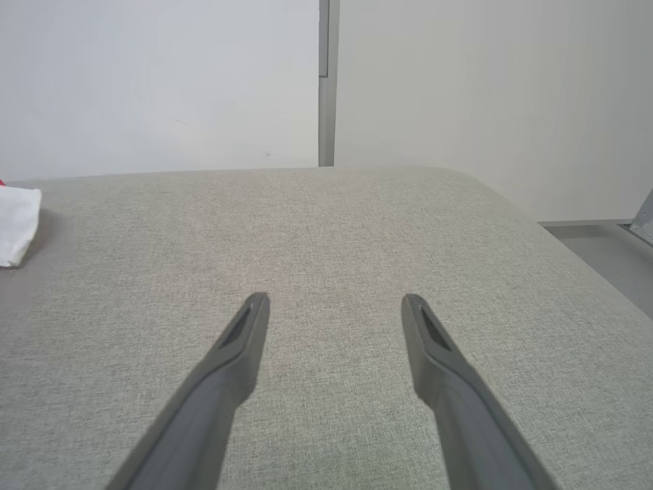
Query: I want to know how far point (x=239, y=352) is from the camera. Answer in inches. Leave out the unit.
Result: 3.2
Query: In terms of distance to the camera, which is greater: point (x=10, y=194) or point (x=458, y=388)?
Result: point (x=10, y=194)
Query: Tell me how far into the scene point (x=242, y=37) sits, measured from the camera. Answer in inches. Leave out the unit.
Result: 22.6
Query: Tell me the distance from the viewpoint to point (x=613, y=387). Answer in inches. Leave out the unit.
Result: 8.0
Query: What's the distance between point (x=483, y=21) and point (x=532, y=322) in inches? Leave out the unit.
Result: 25.6
Query: How much distance separates the camera from point (x=532, y=322) in inches? Leave out the unit.
Result: 9.6
Query: Compute the depth of point (x=483, y=21) in camera coordinates. Answer in inches. Leave out the unit.
Result: 25.7
Query: Kindly provide the distance between point (x=239, y=352) and point (x=10, y=194). Answer in inches. Leave out the unit.
Result: 11.7
